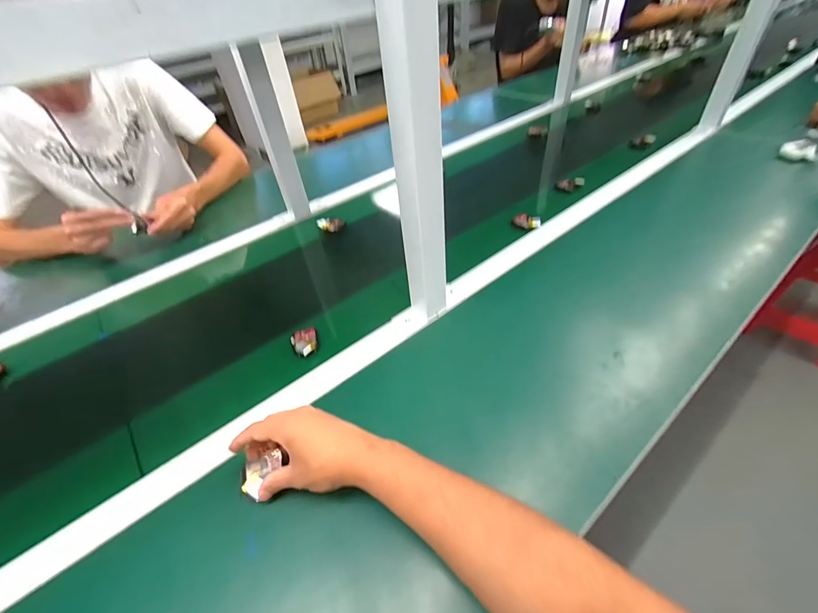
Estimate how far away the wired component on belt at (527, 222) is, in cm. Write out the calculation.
Edges: (512, 218), (540, 226)
Real size ≈ 5.7 cm
Size in the image = √((540 - 512)² + (226 - 218)²) = 29 px
Focal length ≈ 370 px
Distance from the camera = focal length · real size / size in the image = 370 · 5.7 / 29 = 72.7 cm
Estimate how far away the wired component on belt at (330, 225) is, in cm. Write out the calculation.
Edges: (316, 223), (346, 223)
Real size ≈ 6.3 cm
Size in the image = 346 - 316 = 30 px
Distance from the camera = focal length · real size / size in the image = 370 · 6.3 / 30 = 77.7 cm
